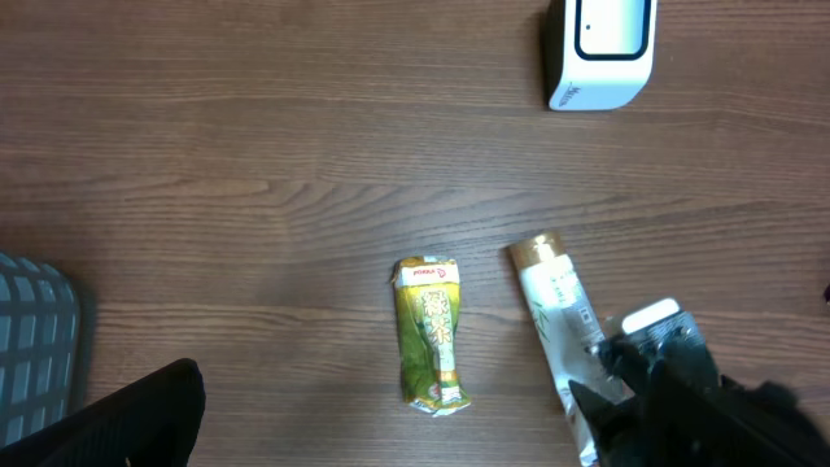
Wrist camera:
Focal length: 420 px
(1) Relative to my fingertips, how far to the side is the green packet at (428, 286)?
Solution: 1 cm right
(2) how far till the fingertips are even with the green packet at (428, 286)
Solution: 24 cm
